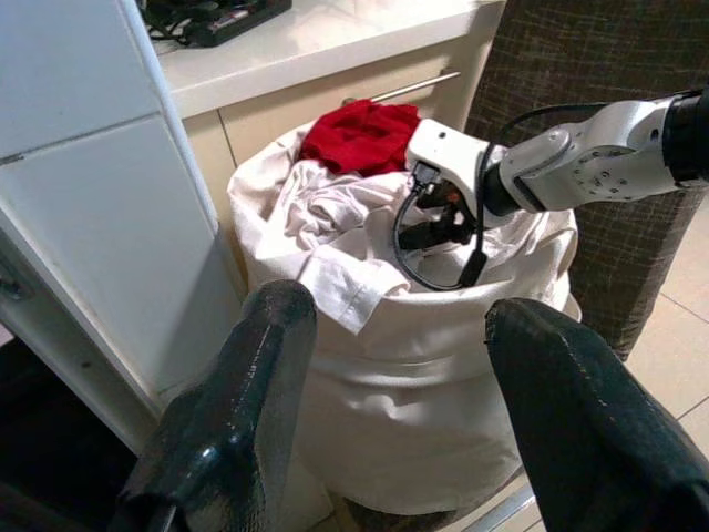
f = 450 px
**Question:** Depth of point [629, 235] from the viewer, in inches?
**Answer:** around 22.0 inches

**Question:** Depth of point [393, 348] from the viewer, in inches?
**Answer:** around 14.0 inches

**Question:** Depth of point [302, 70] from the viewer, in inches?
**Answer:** around 27.4 inches

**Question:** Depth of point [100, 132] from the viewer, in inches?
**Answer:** around 12.3 inches

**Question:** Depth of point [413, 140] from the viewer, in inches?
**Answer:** around 14.7 inches

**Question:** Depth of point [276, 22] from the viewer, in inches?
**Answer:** around 31.9 inches

